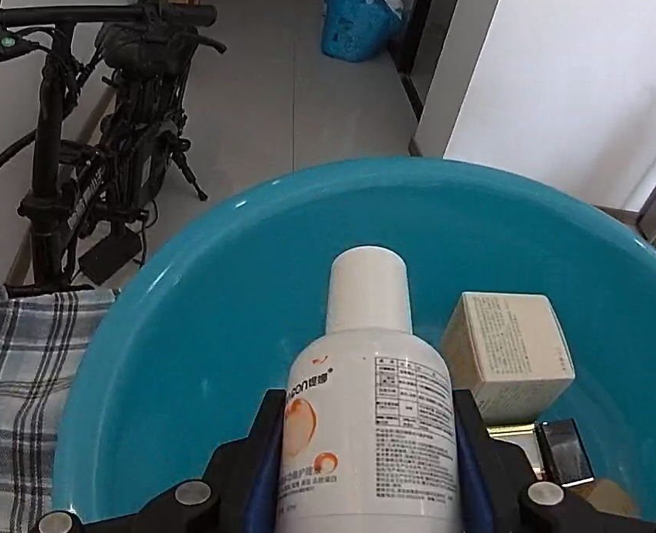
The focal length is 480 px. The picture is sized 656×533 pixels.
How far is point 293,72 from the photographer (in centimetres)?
214.9

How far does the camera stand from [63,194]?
0.582 meters

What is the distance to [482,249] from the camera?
0.907 ft

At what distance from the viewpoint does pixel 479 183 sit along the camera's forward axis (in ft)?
0.876

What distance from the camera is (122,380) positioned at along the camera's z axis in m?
0.160

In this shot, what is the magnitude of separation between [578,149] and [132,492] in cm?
169.6

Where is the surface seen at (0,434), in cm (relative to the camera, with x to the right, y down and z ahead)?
(-17.5, 8.6, 19.6)

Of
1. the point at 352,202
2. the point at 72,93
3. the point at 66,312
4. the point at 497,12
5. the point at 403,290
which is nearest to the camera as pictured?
the point at 403,290

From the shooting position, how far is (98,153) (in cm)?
79.4

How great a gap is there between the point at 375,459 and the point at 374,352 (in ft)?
0.080

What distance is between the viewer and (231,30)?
2.442m

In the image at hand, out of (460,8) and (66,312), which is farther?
(460,8)

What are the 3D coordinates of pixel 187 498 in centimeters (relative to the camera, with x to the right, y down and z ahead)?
(-2.6, 4.2, 7.6)

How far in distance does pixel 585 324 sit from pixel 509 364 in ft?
0.268

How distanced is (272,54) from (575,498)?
2.491 m

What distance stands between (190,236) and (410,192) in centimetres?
12.2

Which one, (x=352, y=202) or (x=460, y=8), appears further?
(x=460, y=8)

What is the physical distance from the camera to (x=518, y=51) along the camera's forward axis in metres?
1.196

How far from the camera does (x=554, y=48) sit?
1180mm

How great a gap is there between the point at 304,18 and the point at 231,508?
3083mm

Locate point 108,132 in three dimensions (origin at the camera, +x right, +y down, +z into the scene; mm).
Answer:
(-437, -263, 843)

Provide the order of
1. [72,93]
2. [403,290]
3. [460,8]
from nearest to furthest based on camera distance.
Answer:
[403,290]
[72,93]
[460,8]

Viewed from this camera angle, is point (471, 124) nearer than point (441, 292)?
No
